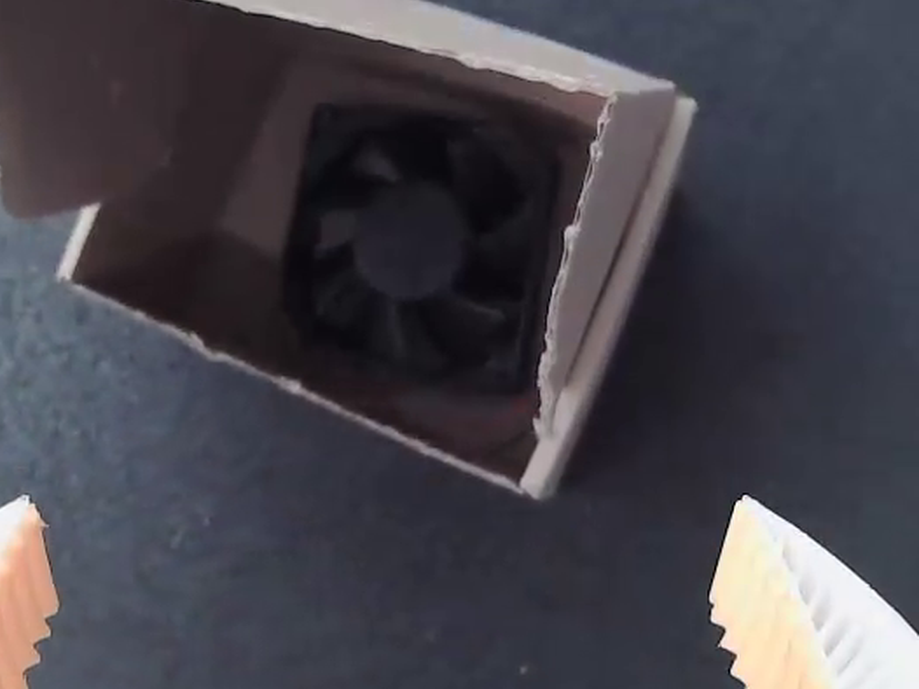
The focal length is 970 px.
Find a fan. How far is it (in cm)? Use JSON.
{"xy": [416, 247], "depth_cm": 33.9}
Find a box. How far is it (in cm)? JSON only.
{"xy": [163, 84], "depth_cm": 30.9}
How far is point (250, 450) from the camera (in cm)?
38.3
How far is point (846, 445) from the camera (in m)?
0.327
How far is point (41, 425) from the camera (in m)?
0.408
